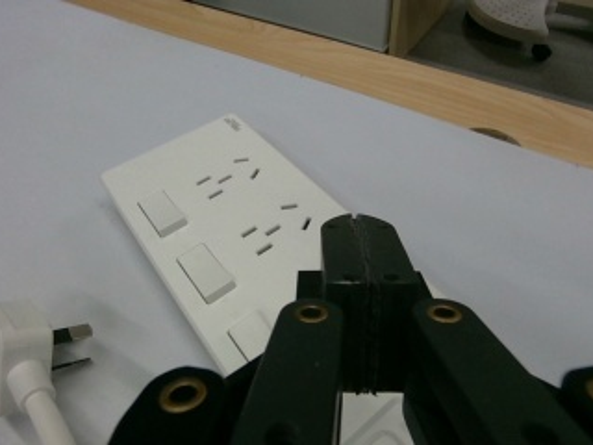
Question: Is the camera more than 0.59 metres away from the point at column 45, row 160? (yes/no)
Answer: no

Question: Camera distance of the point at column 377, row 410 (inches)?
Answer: 5.3 inches

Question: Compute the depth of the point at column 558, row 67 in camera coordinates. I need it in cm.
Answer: 139.6 centimetres

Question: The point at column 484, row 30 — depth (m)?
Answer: 1.594 metres

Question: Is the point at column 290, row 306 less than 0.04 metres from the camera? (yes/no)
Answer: no

